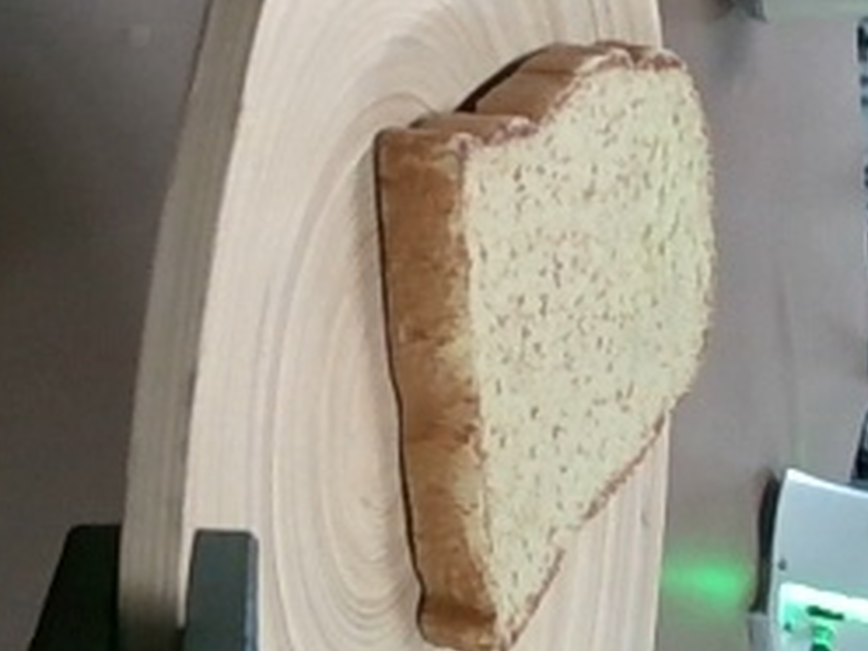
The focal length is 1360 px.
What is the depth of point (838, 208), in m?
1.511
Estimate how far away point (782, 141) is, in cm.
122.5
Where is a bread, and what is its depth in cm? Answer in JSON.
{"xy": [547, 327], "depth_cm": 28.9}
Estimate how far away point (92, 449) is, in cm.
36.2
